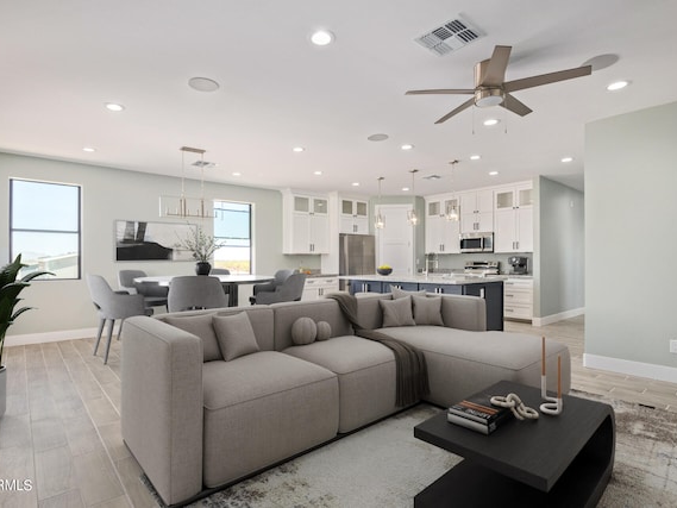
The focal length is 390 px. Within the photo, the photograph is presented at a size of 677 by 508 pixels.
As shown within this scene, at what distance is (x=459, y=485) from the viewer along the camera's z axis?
1.74 meters

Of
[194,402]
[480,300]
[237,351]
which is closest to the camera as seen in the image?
[194,402]

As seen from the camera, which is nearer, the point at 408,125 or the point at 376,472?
the point at 376,472

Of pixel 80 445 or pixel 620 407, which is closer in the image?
pixel 80 445

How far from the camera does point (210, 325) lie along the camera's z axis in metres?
2.57

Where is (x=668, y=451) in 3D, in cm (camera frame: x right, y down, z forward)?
(192, 115, 232)

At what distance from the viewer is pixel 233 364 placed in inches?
93.5

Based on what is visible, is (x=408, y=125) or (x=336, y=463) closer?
(x=336, y=463)

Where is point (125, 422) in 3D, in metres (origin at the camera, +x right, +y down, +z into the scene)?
(-1.27, 1.00, 2.29)

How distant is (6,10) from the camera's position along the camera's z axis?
2159 millimetres

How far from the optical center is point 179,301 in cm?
405

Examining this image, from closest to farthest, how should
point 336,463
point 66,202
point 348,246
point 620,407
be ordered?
point 336,463, point 620,407, point 66,202, point 348,246

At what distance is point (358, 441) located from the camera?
2.39 meters

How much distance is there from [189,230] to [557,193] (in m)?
6.76

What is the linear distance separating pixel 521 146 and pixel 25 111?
547 centimetres

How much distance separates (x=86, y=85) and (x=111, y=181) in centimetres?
316

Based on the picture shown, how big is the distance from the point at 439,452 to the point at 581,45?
2738mm

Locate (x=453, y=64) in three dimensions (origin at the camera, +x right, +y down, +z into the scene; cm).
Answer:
(83, -136, 283)

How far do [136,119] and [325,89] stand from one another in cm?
201

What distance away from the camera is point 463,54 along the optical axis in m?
2.68

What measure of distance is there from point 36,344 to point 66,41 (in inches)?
172

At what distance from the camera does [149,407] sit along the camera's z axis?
1.92m

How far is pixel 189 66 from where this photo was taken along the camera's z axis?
9.22 ft
